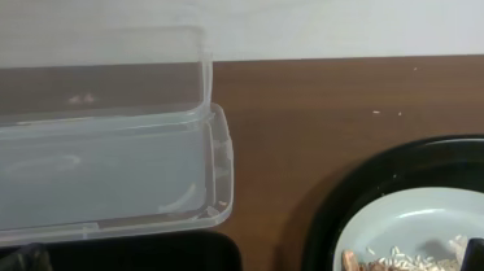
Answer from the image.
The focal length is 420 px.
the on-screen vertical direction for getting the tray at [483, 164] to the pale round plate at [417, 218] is down
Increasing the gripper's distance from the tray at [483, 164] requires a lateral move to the left.
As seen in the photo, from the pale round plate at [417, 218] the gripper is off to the left.
